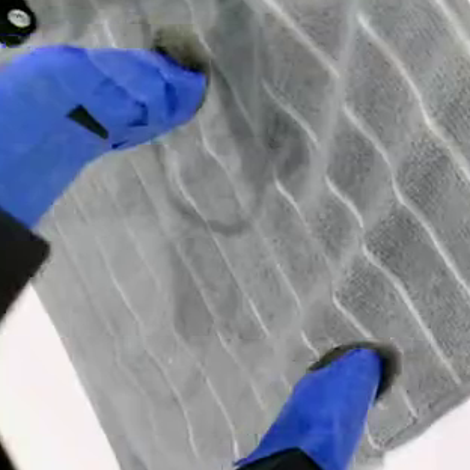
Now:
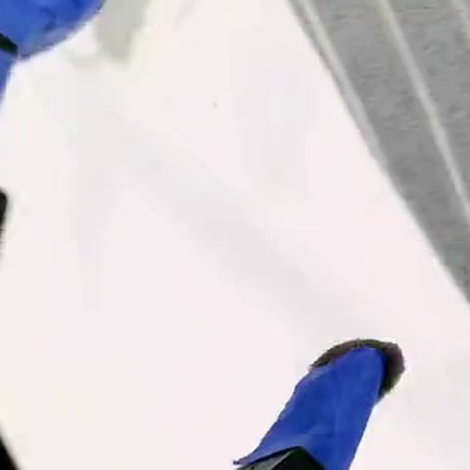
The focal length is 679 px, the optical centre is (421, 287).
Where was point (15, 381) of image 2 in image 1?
out of view
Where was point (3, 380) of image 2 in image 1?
out of view
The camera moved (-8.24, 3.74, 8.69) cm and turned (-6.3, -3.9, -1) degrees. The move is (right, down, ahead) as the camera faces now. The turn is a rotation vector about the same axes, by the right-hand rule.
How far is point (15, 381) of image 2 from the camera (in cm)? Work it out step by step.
Same point in image 1: out of view, so can't triangulate
Depth ≈ 34.9 cm
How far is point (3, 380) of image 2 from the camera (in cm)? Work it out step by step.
Same point in image 1: out of view, so can't triangulate
Depth ≈ 35.3 cm
